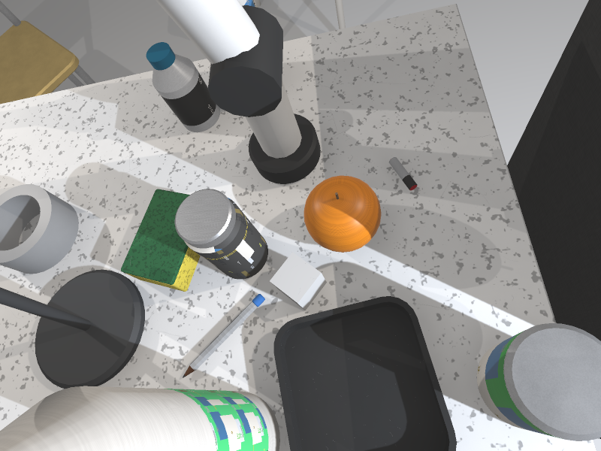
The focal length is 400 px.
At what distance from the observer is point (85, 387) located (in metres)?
0.203

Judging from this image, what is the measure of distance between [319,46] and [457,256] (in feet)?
1.160

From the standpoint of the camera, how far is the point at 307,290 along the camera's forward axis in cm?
40.1

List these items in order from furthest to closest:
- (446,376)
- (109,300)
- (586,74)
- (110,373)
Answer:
1. (586,74)
2. (109,300)
3. (110,373)
4. (446,376)

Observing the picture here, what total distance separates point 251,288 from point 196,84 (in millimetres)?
261

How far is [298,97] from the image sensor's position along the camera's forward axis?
0.547 m

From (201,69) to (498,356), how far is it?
54.1 centimetres

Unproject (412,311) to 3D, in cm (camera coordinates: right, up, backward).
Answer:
(10.7, -8.2, -38.4)

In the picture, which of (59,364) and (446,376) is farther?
(59,364)

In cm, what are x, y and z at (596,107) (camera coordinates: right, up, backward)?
(43.5, 17.4, -59.0)

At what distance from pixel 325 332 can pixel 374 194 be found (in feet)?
0.495

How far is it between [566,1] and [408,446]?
1920 mm

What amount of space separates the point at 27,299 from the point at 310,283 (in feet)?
0.846

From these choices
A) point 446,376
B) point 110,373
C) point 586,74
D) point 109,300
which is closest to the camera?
point 446,376

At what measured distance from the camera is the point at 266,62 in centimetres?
33.9

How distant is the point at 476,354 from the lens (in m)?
0.382

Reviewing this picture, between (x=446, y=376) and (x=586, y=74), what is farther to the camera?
(x=586, y=74)

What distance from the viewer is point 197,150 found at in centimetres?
54.8

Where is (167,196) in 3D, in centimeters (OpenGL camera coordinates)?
(-15.9, 3.5, -48.1)

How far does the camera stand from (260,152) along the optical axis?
0.482m

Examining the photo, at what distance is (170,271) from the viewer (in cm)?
44.1

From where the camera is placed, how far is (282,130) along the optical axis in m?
0.431

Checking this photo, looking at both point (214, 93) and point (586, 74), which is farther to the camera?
point (586, 74)
